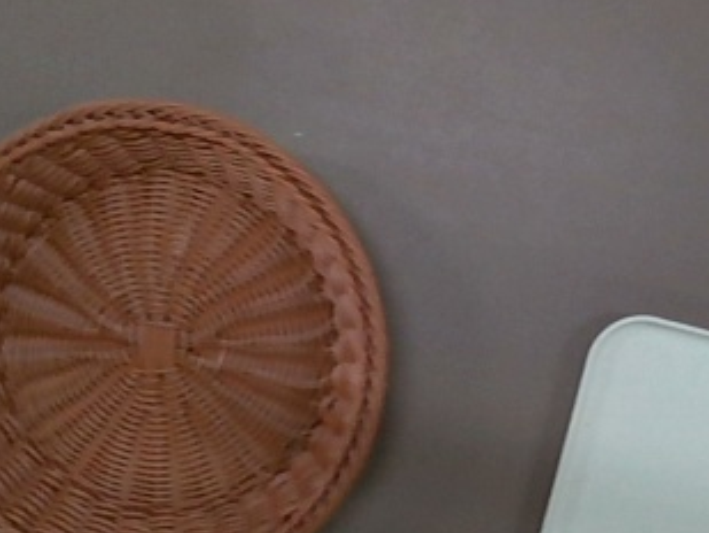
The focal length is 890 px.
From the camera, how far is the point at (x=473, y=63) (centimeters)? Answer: 55.7 cm
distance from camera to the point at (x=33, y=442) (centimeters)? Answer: 58.4 cm
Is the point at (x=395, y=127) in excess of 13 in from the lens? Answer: Yes
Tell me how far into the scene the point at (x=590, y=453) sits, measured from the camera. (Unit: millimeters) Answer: 547 mm
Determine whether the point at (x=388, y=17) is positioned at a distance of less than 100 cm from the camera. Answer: Yes
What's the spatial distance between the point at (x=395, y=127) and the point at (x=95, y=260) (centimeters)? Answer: 20.6 cm
